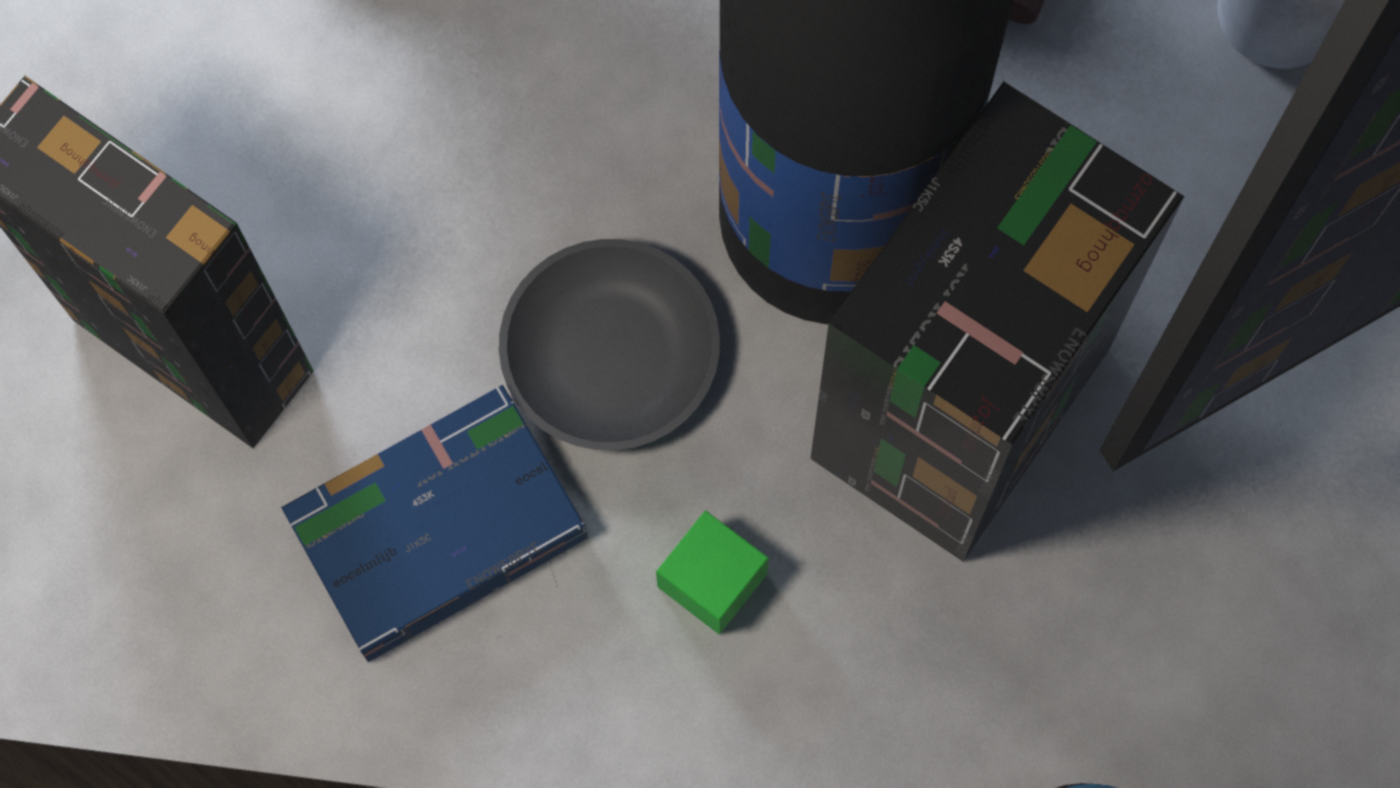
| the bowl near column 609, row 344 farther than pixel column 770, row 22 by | 21.9 cm |
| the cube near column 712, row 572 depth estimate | 92.3 cm |
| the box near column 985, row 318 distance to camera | 80.3 cm |
